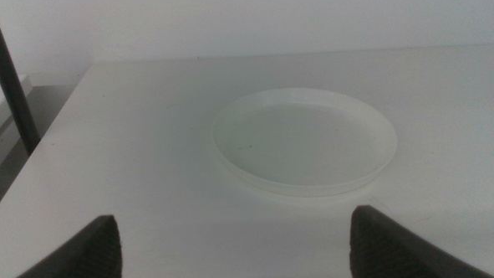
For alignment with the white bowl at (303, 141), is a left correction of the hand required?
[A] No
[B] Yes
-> A
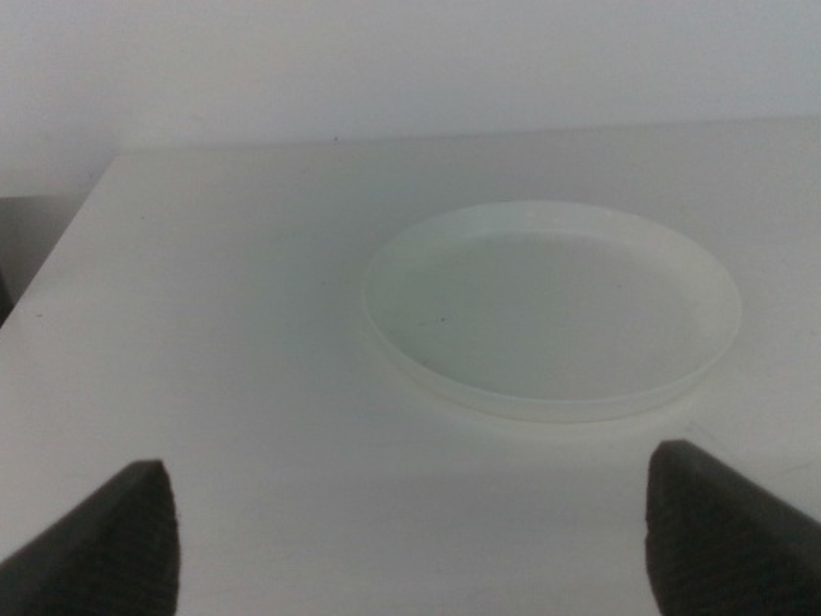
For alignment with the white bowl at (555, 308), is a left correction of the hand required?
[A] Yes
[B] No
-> B
